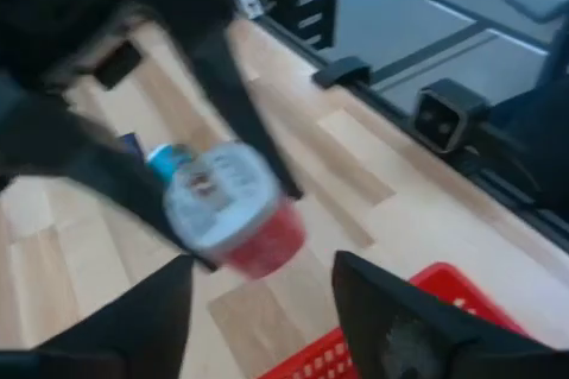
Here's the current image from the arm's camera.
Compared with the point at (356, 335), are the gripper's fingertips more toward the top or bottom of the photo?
top
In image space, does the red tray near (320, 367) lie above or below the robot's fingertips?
below
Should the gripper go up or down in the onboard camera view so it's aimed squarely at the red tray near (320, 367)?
down
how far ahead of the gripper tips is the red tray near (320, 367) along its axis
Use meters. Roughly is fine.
0.07
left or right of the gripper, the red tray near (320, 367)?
right
